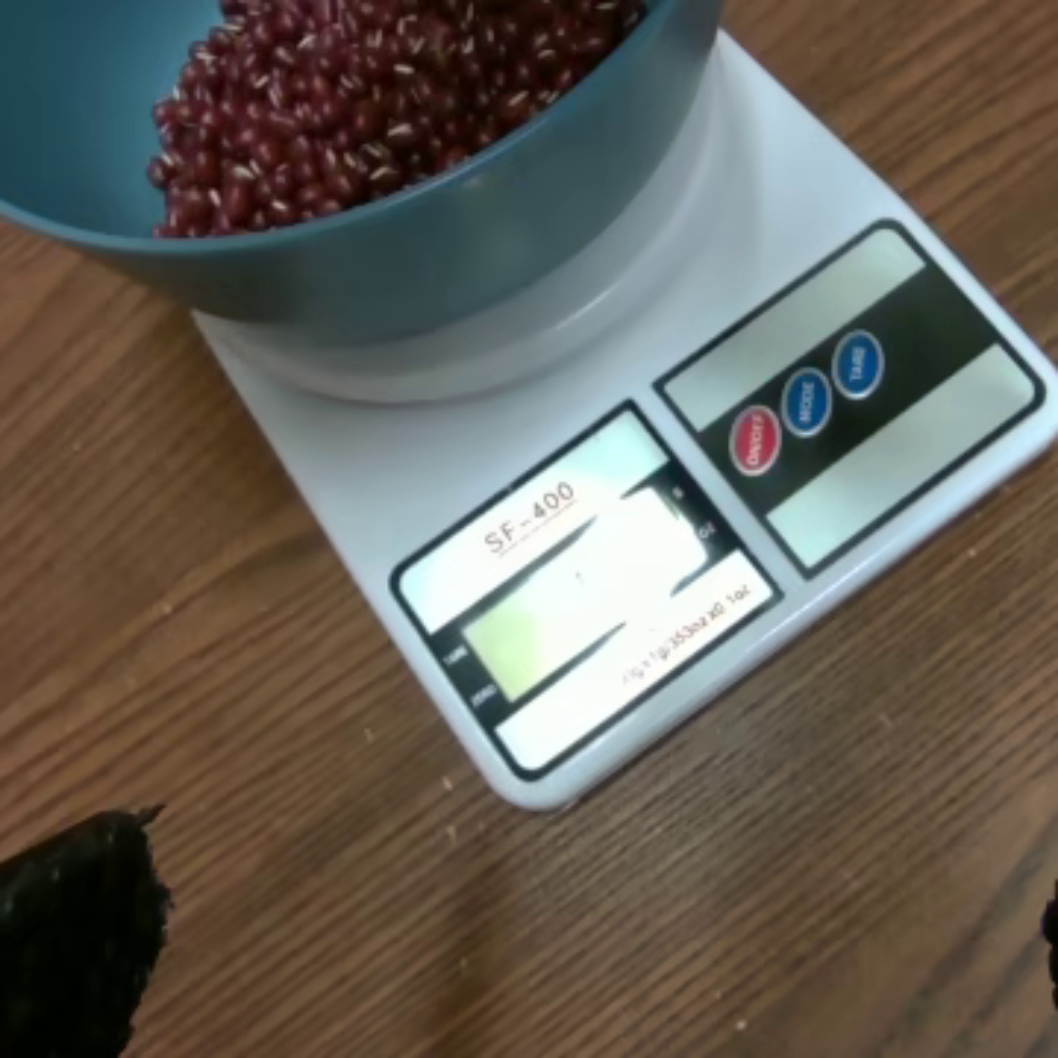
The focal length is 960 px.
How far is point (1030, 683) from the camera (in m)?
0.203
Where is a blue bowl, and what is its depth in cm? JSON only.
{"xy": [24, 83], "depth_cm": 19.8}
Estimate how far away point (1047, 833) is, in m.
0.194
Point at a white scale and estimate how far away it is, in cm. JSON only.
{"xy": [627, 468], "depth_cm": 21.0}
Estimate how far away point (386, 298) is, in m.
0.168
